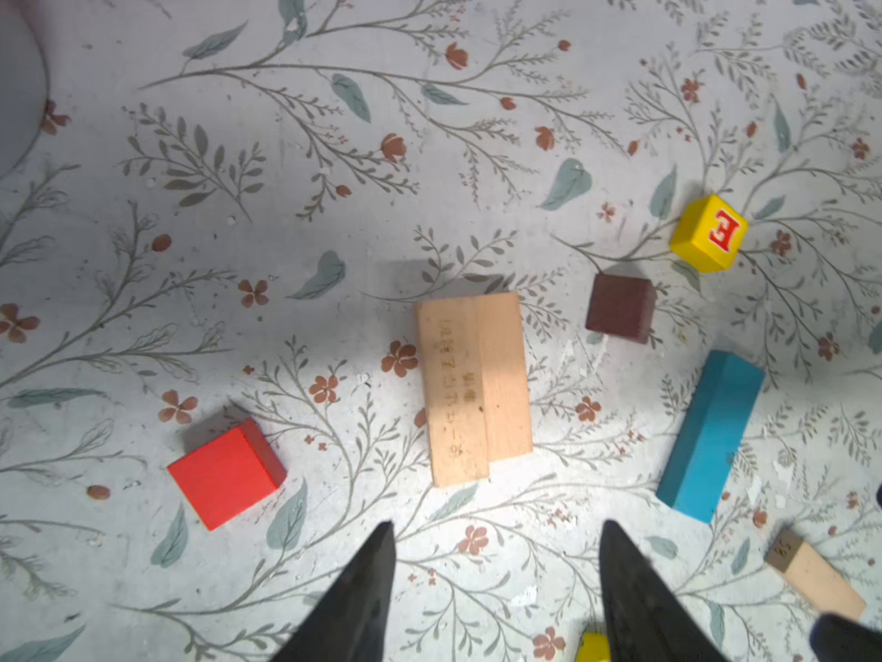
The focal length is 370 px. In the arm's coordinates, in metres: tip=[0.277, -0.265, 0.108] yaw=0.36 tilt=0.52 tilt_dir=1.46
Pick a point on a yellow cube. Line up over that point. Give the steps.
Yellow cube: pixel (710, 230)
Where the gripper would land: (452, 458)
Offset right in the picture ≈ 0.140 m
Offset up in the picture ≈ 0.100 m
Picture right, in the arm's axes = (cos(yaw), sin(yaw)) = (cos(0.36), sin(0.36)) = (0.936, 0.352)
Picture up, in the arm's axes = (-sin(yaw), cos(yaw)) = (-0.352, 0.936)
Move = offset right × picture right + offset up × picture up = 0.140 × (0.936, 0.352) + 0.100 × (-0.352, 0.936) = (0.096, 0.143) m
New position = tip + move = (0.277, -0.265) + (0.096, 0.143) = (0.373, -0.122) m
Length of the move = √(0.096² + 0.143²) = 0.172 m
Lined up already (within 0.02 m)? 0.172 ≥ 0.02, so no
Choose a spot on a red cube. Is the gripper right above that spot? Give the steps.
Red cube: pixel (232, 472)
Where the gripper would land: (452, 458)
Offset right in the picture ≈ -0.087 m
Offset up in the picture ≈ -0.002 m
Picture right, in the arm's axes = (cos(yaw), sin(yaw)) = (cos(0.36), sin(0.36)) = (0.936, 0.352)
Picture up, in the arm's axes = (-sin(yaw), cos(yaw)) = (-0.352, 0.936)
Move = offset right × picture right + offset up × picture up = -0.087 × (0.936, 0.352) + (-0.002) × (-0.352, 0.936) = (-0.081, -0.032) m
New position = tip + move = (0.277, -0.265) + (-0.081, -0.032) = (0.196, -0.297) m
Length of the move = √((-0.081)² + (-0.032)²) = 0.087 m
Lined up (within 0.02 m)? 0.087 ≥ 0.02, so no
